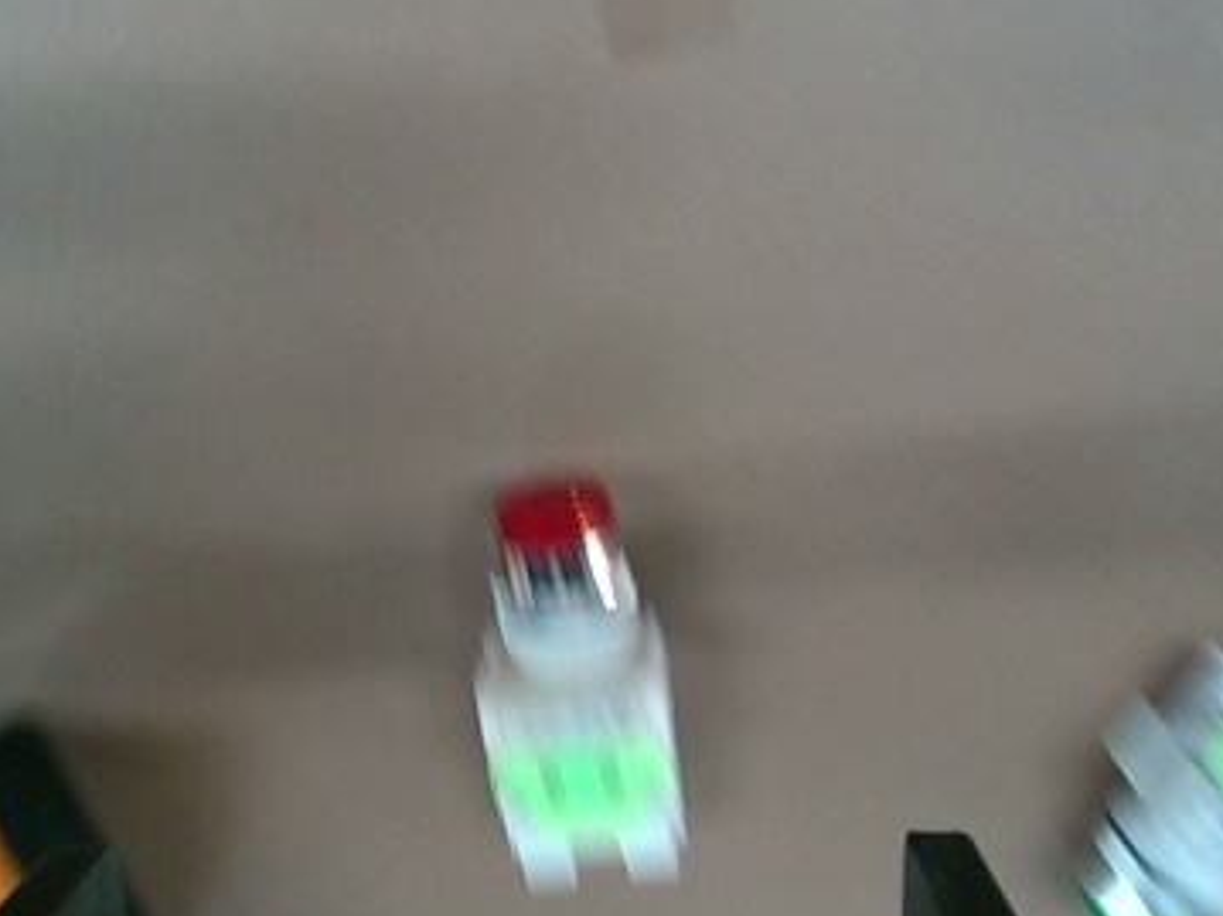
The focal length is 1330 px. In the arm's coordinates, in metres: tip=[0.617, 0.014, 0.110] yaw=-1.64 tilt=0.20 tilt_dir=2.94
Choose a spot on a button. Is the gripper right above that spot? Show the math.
Button: at (577, 709)
Spot straight below the gripper: (561, 555)
Error right in the image ≈ 0.003 m
Error up in the image ≈ -0.032 m
Image right, in the arm's axes = (cos(yaw), sin(yaw)) = (cos(-1.64), sin(-1.64)) = (-0.069, -0.998)
Image up, in the arm's axes = (-sin(yaw), cos(yaw)) = (0.998, -0.069)
Move = error right * image right + error up * image up = 0.003 * (-0.069, -0.998) + (-0.032) * (0.998, -0.069) = (-0.032, -0.001) m
Target = tip + move = (0.617, 0.014) + (-0.032, -0.001) = (0.585, 0.013) m
Length of the move = sqrt((-0.032)^2 + (-0.001)^2) = 0.032 m
Lined up (within 0.02 m)? 0.032 >= 0.02, so no
